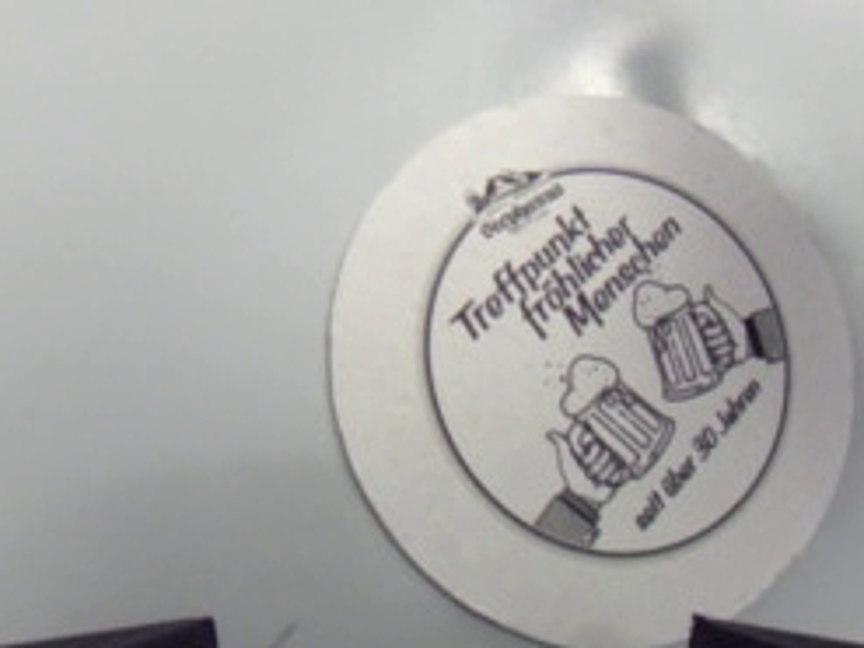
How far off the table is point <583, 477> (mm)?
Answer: Its height is 0mm.
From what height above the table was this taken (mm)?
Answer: The camera is at 127mm.
